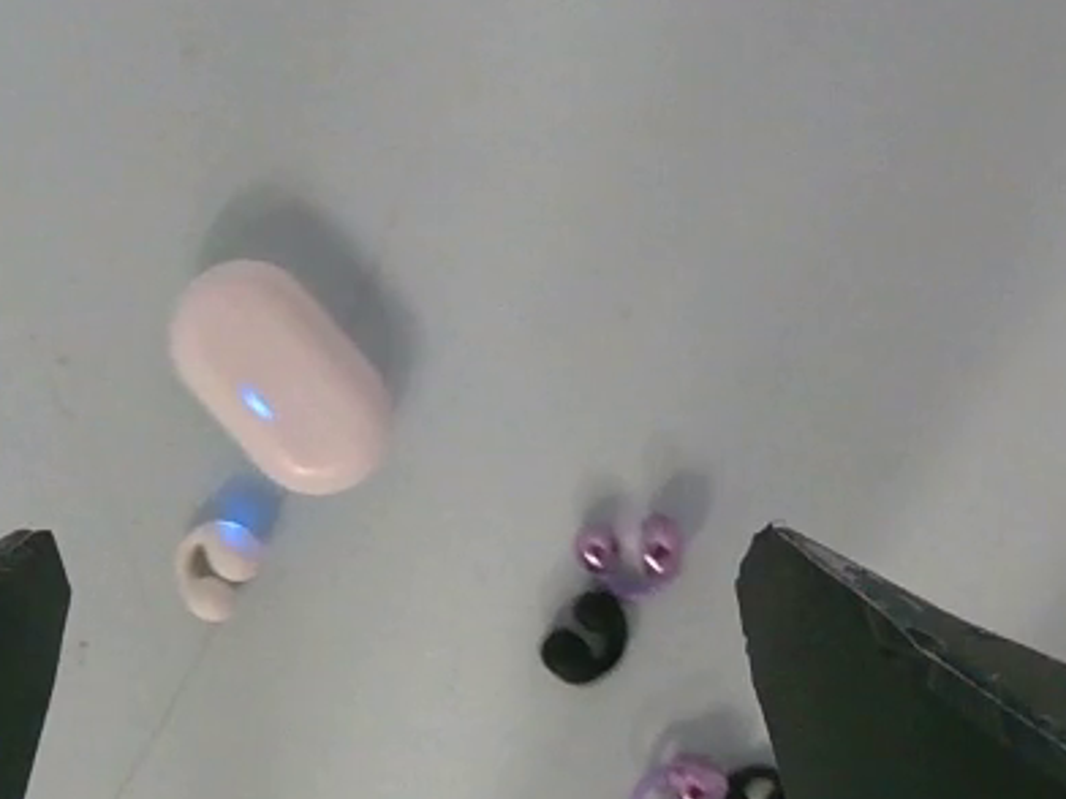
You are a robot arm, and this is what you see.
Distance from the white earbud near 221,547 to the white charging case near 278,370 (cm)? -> 5.6 centimetres
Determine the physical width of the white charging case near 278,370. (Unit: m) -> 0.040 metres
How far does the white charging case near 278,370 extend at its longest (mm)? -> 66 millimetres
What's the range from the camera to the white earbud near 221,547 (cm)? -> 32.1 centimetres
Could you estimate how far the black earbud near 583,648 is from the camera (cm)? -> 32.4 centimetres
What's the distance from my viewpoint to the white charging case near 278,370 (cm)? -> 29.9 centimetres
